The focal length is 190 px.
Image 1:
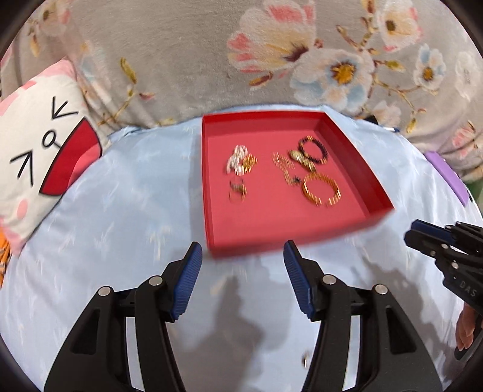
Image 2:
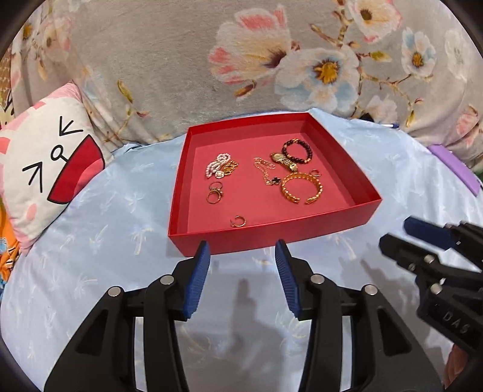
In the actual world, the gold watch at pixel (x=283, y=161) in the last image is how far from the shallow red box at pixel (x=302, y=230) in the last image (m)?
~0.146 m
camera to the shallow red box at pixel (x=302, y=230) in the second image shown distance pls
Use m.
~0.185 m
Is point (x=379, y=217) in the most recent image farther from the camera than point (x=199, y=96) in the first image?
No
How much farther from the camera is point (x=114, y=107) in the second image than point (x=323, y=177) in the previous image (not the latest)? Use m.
0.085 m
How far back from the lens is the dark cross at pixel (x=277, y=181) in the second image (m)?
~0.272 m
